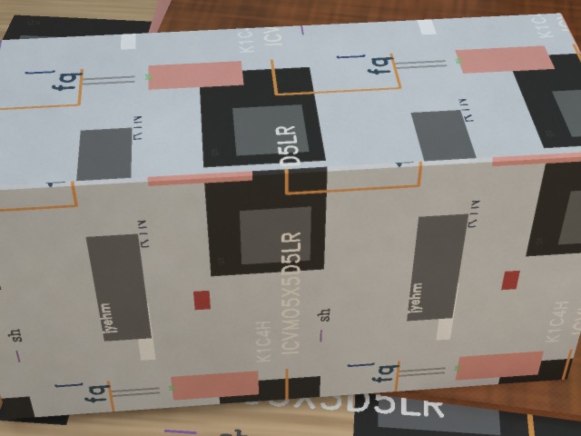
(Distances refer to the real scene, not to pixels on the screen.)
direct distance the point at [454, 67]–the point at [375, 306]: 6.9 cm
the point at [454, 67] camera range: 29.7 cm
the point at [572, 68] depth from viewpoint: 29.6 cm
